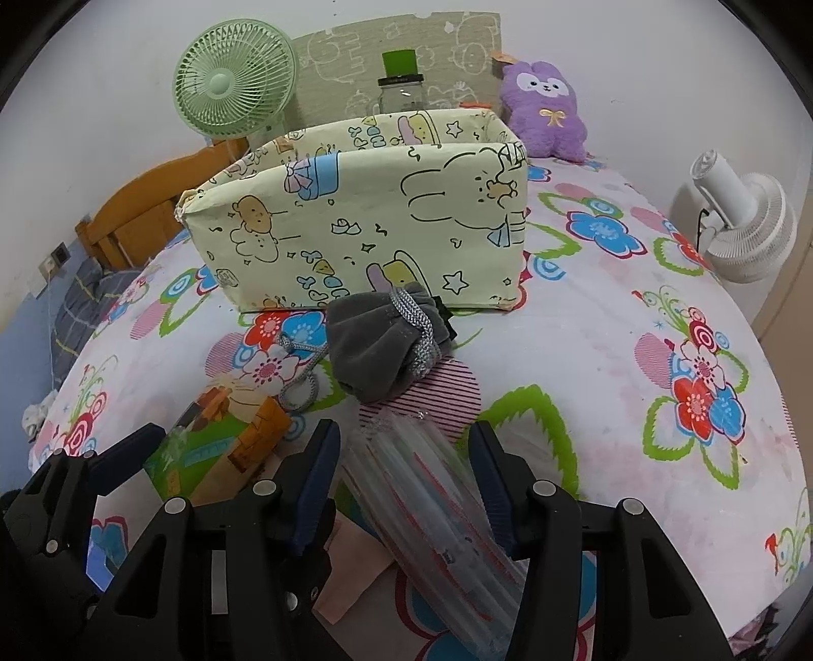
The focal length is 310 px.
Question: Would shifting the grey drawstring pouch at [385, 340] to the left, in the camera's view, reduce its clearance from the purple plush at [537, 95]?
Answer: No.

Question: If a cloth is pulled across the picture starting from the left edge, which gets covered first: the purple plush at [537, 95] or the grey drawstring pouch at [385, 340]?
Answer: The grey drawstring pouch.

